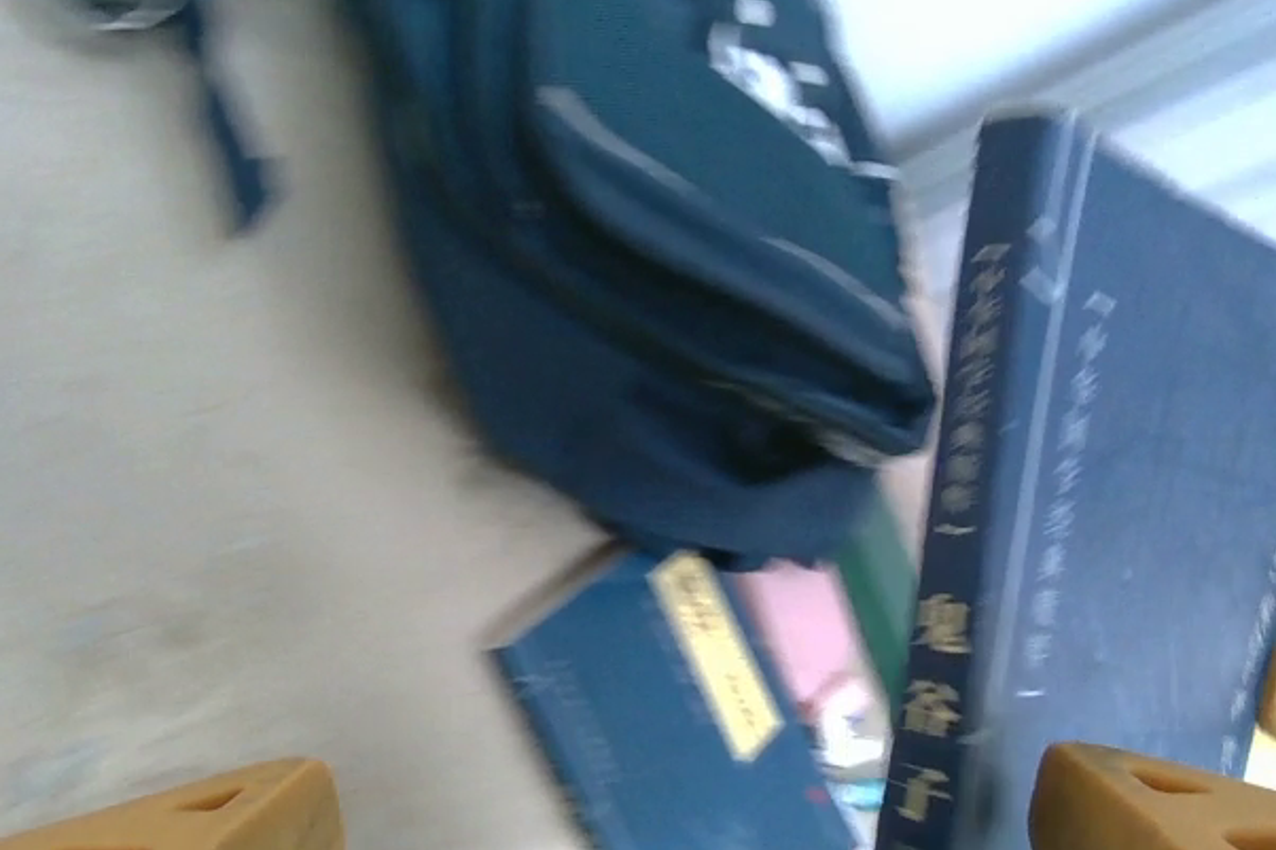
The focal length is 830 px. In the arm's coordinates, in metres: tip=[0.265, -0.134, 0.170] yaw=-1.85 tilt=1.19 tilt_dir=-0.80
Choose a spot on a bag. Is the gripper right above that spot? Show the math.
Bag: pixel (643, 183)
Where the gripper would land: (119, 840)
Gap right in the picture ≈ 0.089 m
Gap up in the picture ≈ 0.234 m
Picture right, in the arm's axes = (cos(yaw), sin(yaw)) = (cos(-1.85), sin(-1.85)) = (-0.276, -0.961)
Picture up, in the arm's axes = (-sin(yaw), cos(yaw)) = (0.961, -0.276)
Move = gap right × picture right + gap up × picture up = 0.089 × (-0.276, -0.961) + 0.234 × (0.961, -0.276) = (0.200, -0.150) m
New position = tip + move = (0.265, -0.134) + (0.200, -0.150) = (0.465, -0.284) m
Length of the move = √(0.200² + (-0.150)²) = 0.250 m
Lined up (within 0.02 m)? 0.250 ≥ 0.02, so no
